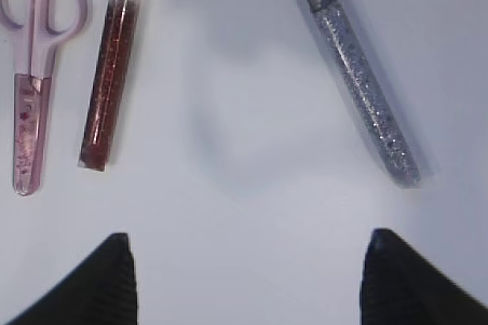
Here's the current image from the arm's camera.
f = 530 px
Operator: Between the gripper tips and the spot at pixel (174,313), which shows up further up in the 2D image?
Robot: The gripper tips.
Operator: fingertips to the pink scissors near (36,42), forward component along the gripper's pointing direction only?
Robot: 18.1 cm.
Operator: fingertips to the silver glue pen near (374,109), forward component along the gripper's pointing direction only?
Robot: 13.4 cm.
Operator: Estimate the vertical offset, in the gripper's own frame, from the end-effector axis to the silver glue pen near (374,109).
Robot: Down: 2.0 cm.
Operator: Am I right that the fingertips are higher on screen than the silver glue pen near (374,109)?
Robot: No.
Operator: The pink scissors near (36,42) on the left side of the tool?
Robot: Yes.
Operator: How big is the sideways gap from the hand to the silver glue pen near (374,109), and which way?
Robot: Right: 6.4 cm.
